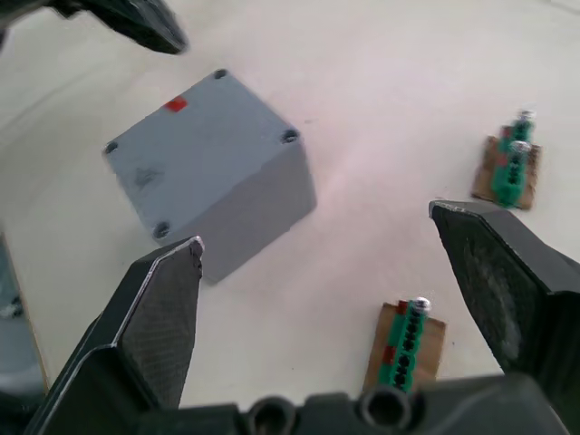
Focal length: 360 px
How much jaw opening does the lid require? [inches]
2.9 inches
